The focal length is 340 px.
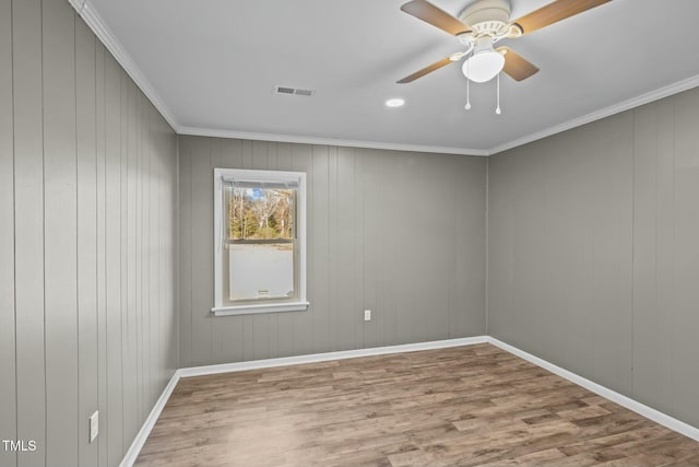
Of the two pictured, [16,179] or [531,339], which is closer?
[16,179]

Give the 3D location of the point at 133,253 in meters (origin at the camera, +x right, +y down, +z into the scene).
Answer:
(-1.40, 0.13, 2.20)

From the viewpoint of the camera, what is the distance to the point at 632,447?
89.8 inches

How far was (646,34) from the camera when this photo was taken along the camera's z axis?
5.98ft

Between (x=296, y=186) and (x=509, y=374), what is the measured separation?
297 cm

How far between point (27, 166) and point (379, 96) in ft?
7.16

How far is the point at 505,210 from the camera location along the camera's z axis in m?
4.16

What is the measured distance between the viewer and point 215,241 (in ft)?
11.7

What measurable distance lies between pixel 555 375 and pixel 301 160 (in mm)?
3447

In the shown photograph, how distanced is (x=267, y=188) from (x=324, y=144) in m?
0.82

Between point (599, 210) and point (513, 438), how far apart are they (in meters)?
2.09

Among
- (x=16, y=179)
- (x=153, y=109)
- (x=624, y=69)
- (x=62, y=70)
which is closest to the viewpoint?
(x=16, y=179)

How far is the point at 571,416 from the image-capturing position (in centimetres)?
266

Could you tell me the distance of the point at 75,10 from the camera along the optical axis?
1.51m

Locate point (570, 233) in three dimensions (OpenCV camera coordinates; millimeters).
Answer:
(2167, 0, 3322)

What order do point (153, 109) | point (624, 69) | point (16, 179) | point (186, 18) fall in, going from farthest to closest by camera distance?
point (153, 109) > point (624, 69) > point (186, 18) > point (16, 179)

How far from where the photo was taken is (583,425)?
99.7 inches

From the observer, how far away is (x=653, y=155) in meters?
2.65

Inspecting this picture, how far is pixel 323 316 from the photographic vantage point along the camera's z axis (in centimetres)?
387

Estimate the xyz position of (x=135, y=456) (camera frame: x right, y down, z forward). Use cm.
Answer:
(-136, 142, 216)

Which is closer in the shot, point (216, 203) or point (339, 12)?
point (339, 12)

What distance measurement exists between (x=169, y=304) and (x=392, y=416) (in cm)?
219

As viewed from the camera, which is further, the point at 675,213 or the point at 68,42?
the point at 675,213
